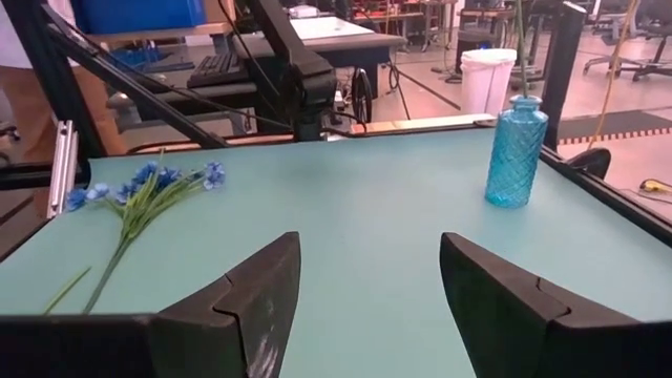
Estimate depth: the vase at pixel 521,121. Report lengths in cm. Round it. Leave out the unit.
39
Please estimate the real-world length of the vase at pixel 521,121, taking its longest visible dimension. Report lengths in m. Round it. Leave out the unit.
0.13
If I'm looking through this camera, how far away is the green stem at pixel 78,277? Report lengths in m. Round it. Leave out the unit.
0.36
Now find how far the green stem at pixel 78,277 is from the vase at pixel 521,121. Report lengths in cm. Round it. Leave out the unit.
52
